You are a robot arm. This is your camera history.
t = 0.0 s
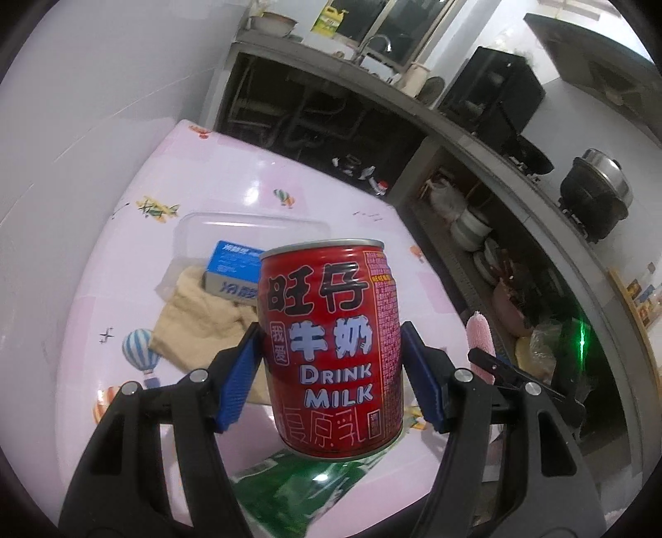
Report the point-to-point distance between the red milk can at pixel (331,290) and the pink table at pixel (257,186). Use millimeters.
Roughly 399 millimeters

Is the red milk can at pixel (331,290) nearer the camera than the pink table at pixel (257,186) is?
Yes

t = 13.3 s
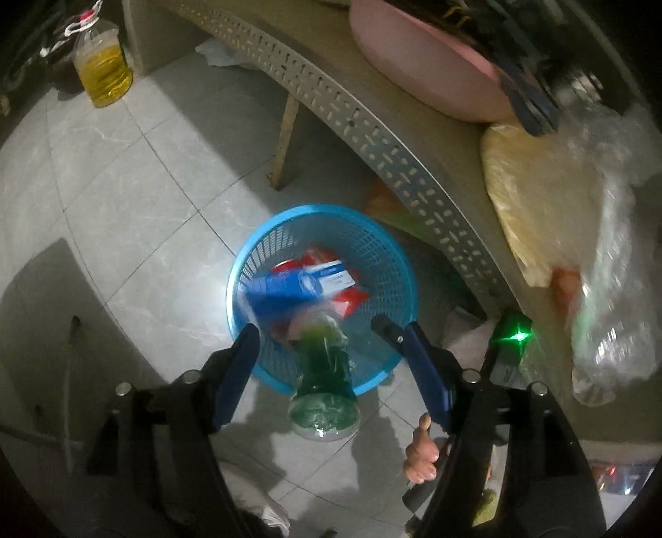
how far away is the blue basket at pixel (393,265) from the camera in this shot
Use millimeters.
Roughly 365 millimeters

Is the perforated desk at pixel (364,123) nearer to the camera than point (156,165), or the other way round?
The perforated desk at pixel (364,123)

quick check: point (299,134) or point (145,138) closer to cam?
Point (299,134)

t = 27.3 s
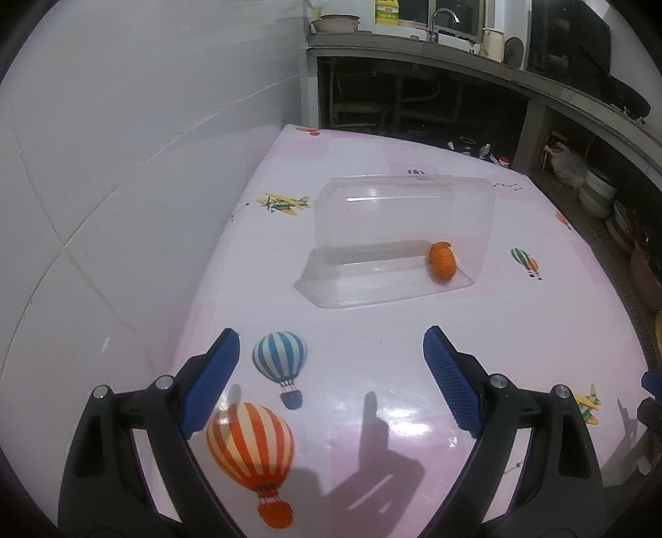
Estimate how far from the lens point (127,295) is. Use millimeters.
Roughly 149 millimeters

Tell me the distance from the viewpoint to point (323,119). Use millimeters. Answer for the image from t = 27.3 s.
Roughly 1216 millimeters

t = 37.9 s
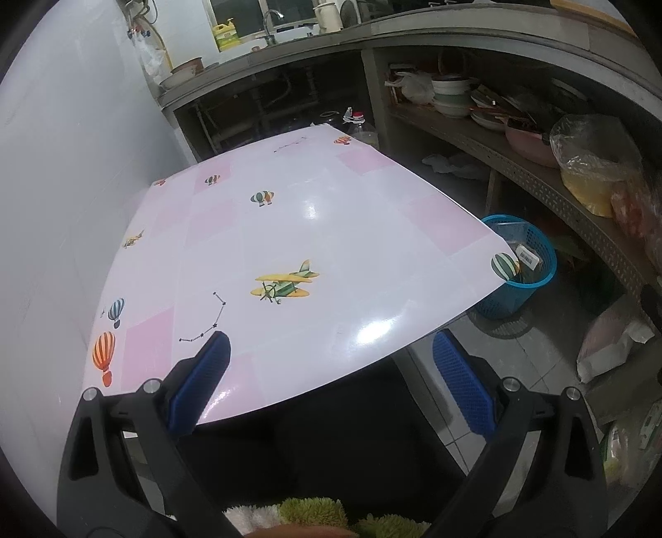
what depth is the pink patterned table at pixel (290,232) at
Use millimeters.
Roughly 306 millimeters

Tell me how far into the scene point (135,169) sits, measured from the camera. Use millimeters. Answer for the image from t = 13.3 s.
Roughly 441 millimeters

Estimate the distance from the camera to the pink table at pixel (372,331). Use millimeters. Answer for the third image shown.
Roughly 198 millimeters

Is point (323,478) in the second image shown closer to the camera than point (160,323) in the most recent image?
No

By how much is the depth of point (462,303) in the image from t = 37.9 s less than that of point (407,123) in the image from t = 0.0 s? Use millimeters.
1153 millimeters

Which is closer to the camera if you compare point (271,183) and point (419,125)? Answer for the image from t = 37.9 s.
Point (271,183)

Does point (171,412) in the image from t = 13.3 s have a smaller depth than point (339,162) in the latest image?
Yes

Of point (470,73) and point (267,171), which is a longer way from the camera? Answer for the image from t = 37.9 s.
Point (470,73)

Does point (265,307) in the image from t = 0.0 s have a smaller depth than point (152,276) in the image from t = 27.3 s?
Yes

